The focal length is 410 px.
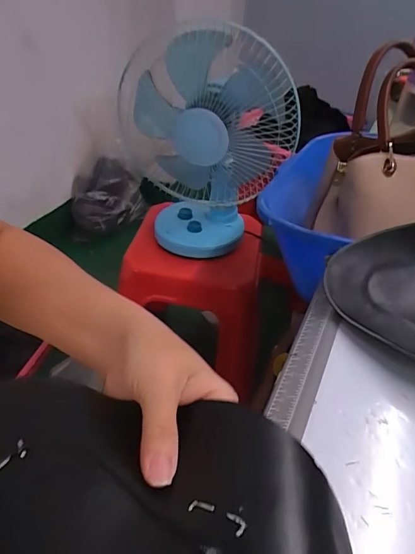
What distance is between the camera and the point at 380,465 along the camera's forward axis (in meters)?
0.30

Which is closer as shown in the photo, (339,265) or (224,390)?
(224,390)

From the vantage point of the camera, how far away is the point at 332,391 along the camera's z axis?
343 millimetres

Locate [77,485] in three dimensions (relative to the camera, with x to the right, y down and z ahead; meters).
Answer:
(-0.062, 0.099, 0.193)

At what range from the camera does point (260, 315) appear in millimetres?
1109

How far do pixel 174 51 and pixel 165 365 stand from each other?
0.65 metres

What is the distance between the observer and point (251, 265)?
0.90 m

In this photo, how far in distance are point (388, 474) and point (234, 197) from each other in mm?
601

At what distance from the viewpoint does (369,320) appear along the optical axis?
1.286 feet

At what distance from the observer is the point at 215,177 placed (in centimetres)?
80.5

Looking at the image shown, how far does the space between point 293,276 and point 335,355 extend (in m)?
0.26

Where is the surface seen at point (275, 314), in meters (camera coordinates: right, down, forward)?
(0.183, 0.101, 1.094)

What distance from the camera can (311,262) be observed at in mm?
558

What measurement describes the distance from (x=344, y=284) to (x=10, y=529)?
352mm

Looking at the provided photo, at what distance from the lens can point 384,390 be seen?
0.35m

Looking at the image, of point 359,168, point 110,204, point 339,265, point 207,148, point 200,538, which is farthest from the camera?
point 110,204

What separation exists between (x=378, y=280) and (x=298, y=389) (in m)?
0.16

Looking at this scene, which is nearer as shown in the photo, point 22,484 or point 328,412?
point 22,484

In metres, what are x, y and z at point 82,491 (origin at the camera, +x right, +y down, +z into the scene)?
(-0.059, 0.101, 0.192)

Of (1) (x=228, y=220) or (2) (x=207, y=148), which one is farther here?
(1) (x=228, y=220)

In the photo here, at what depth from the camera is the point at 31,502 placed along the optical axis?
18.6cm

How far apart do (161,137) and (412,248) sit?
1.724ft

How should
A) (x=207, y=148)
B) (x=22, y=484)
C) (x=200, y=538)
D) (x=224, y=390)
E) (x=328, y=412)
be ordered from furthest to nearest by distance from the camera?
(x=207, y=148), (x=328, y=412), (x=224, y=390), (x=22, y=484), (x=200, y=538)
